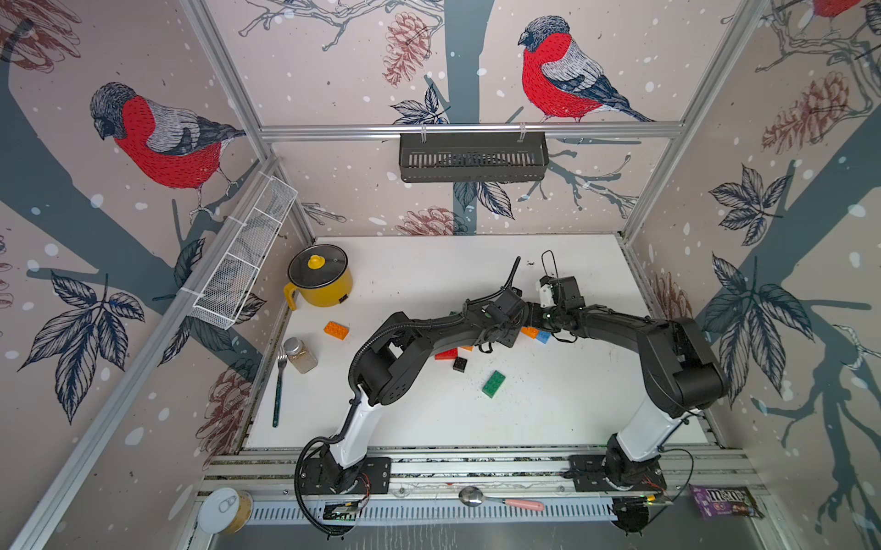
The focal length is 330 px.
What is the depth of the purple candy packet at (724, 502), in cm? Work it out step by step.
Edge pixels: (693, 501), (756, 503)
Actual size ≈ 12.8 cm
Size in the image = √((756 − 693)² + (503 − 501)²) = 63 px
Distance = focal length × actual size ÷ size in the image = 330 × 12.8 ÷ 63 = 67.0 cm
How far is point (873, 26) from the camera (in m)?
0.496
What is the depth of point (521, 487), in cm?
73.5
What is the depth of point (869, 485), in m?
0.537
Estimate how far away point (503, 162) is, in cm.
106.8
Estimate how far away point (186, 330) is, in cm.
71.8
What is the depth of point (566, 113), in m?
0.934
